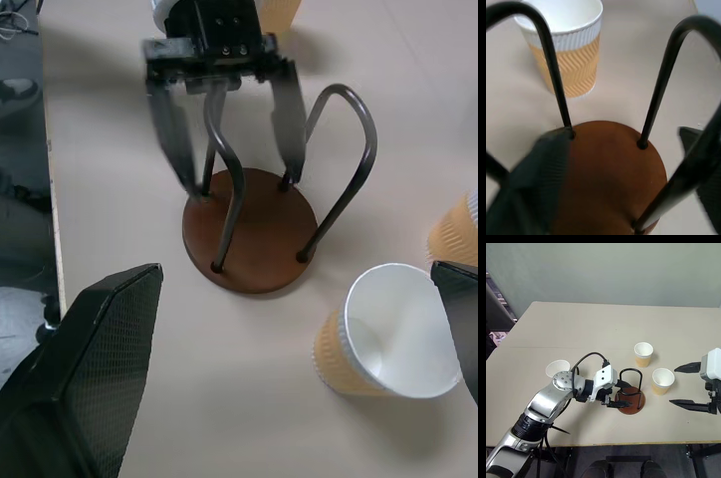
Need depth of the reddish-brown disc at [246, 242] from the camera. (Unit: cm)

Roughly 30.0 centimeters

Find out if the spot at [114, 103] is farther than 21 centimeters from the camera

Yes

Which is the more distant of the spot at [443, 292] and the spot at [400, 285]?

The spot at [400, 285]

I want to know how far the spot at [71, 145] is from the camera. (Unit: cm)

Roughly 31.9 centimeters

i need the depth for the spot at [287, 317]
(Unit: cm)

Roughly 29.0 centimeters

